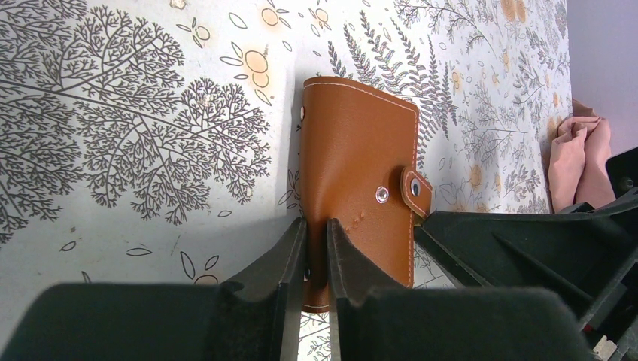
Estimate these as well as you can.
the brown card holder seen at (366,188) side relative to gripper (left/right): right
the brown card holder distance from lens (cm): 16
